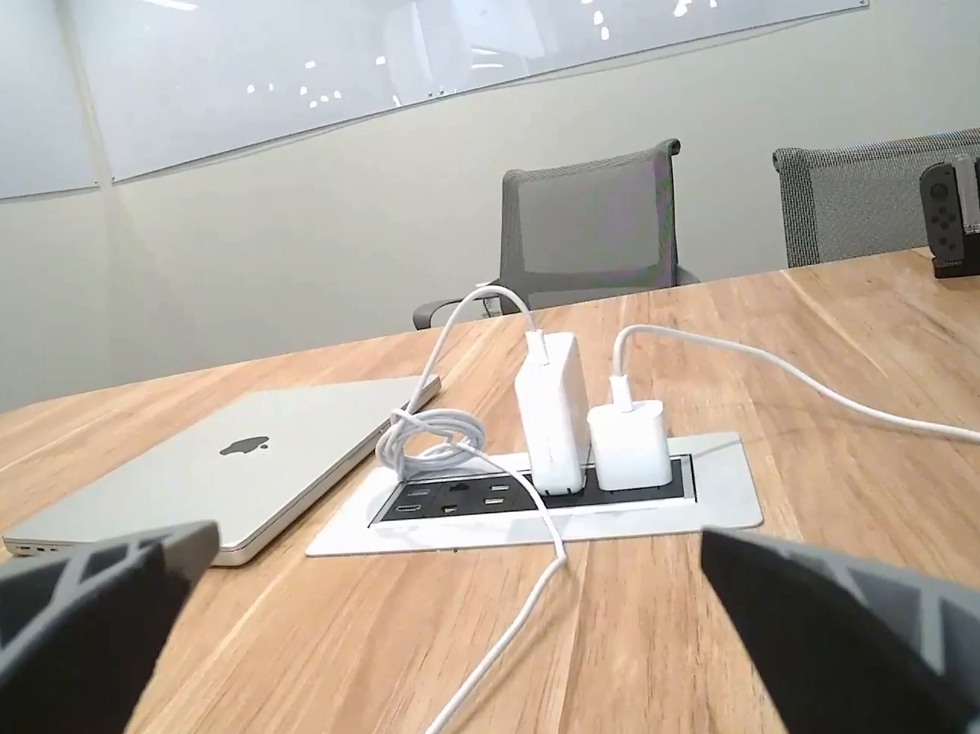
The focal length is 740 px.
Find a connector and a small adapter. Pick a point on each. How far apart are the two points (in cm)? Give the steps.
Connector: at (629, 430), depth ~ 40.5 cm
Small adapter: at (548, 383), depth ~ 40.1 cm
Offset in the image plane ~ 5.2 cm
Depth offset = 40.5 - 40.1 = 0.4 cm
Total distance = sqrt(offset in the image plane**2 + depth offset**2) = sqrt(5.2**2 + 0.4**2) = 5.2 cm
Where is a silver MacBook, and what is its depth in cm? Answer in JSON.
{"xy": [249, 468], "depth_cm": 53.7}
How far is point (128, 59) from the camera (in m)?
2.89
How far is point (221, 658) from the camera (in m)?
0.33
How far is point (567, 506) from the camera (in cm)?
40.8
